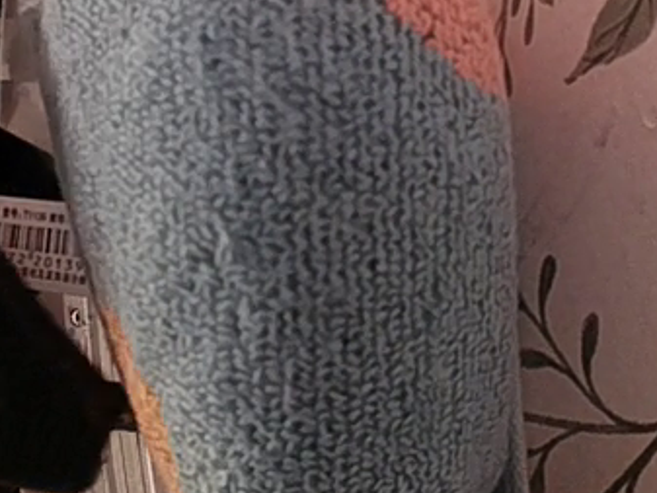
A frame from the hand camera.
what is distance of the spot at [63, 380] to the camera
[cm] roughly 7.9 cm
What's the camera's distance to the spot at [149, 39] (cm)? roughly 6.3 cm
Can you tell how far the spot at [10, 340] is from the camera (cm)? roughly 7.8 cm
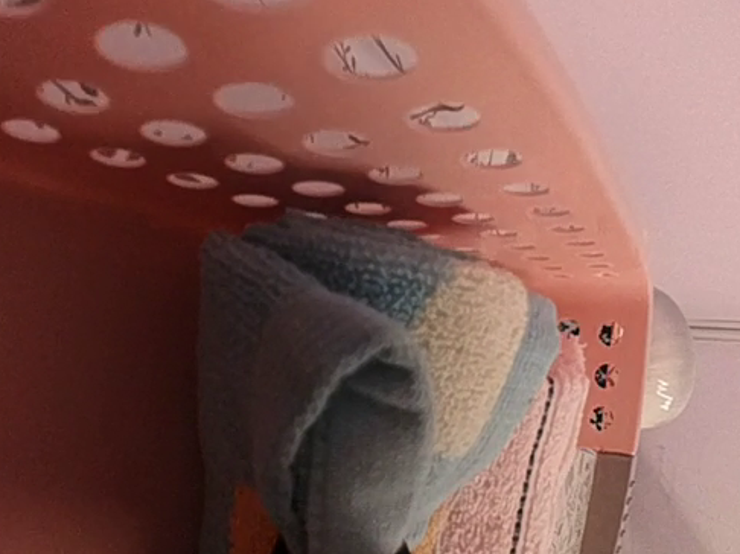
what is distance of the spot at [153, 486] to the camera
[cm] roughly 9.9 cm
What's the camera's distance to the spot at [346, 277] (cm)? roughly 8.0 cm
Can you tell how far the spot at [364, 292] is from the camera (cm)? roughly 8.0 cm
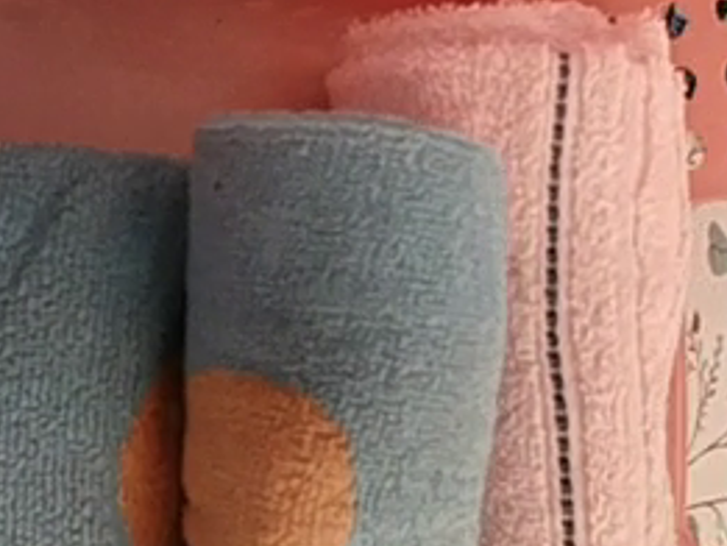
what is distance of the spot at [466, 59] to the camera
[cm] roughly 16.9 cm
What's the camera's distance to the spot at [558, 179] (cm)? roughly 16.9 cm
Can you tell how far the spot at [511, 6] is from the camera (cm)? roughly 17.4 cm
